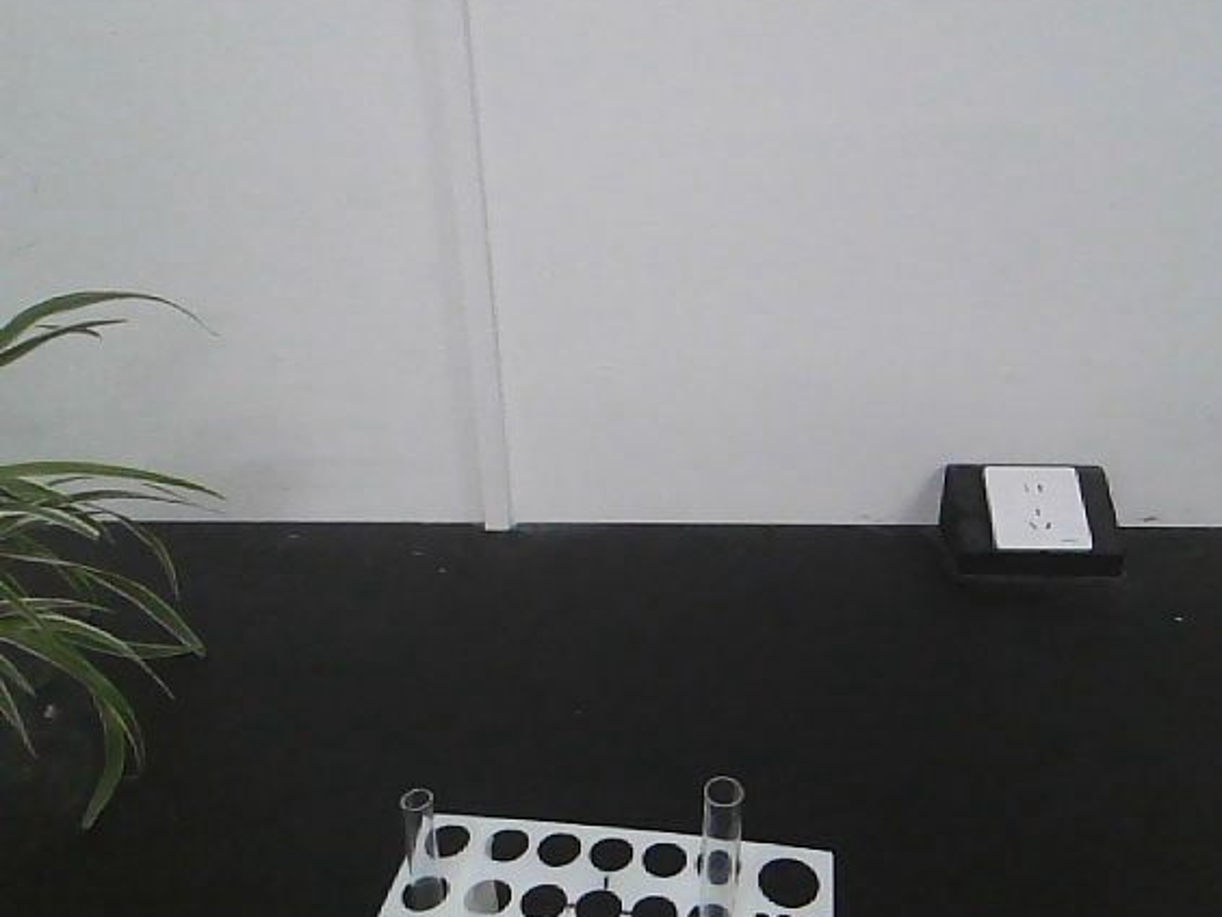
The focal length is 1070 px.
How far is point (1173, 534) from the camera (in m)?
1.043
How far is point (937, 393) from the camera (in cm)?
98.9
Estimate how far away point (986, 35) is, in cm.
86.9
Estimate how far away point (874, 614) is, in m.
0.919
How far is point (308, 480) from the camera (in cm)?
104.8
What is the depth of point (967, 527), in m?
0.971
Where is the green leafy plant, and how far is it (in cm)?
(70, 599), 68.1 cm
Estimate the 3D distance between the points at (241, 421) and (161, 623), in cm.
22.0
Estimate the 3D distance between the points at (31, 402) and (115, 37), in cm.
35.9
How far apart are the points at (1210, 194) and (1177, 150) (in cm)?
5.2
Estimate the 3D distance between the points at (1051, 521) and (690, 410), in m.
0.347
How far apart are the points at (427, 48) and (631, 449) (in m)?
0.395
